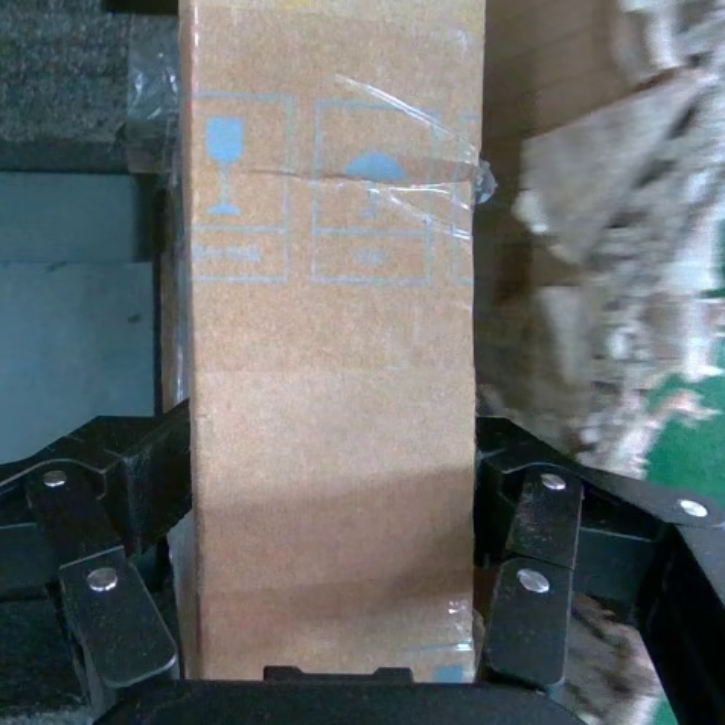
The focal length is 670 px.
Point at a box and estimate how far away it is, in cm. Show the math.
Location: (323, 346)
Edges: (191, 337), (471, 337)
Apparent size = 471 - 191 = 280 px
Actual size ≈ 5.2 cm
Distance = focal length × actual size / apparent size = 670 × 5.2 / 280 = 12.4 cm
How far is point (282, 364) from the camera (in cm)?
11.8
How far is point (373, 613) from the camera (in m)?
0.12
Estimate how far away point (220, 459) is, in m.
0.12
